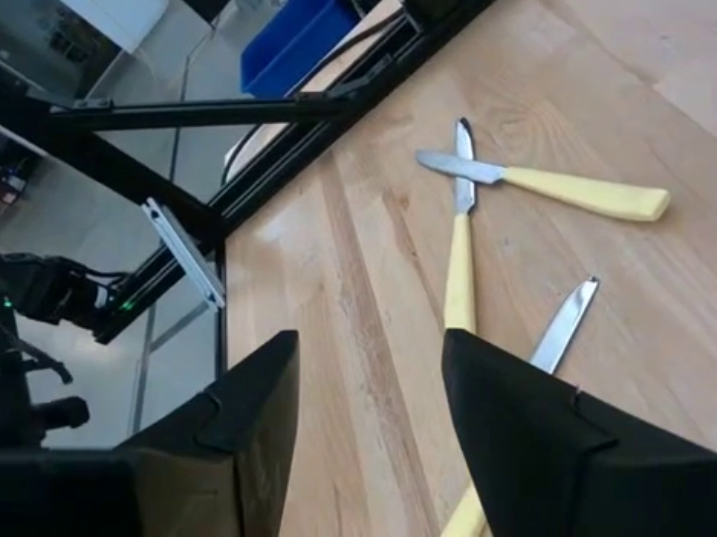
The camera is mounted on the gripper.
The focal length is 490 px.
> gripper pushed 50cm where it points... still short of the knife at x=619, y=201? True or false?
False
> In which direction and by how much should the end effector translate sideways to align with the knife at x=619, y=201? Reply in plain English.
I'd say 16.4cm right.
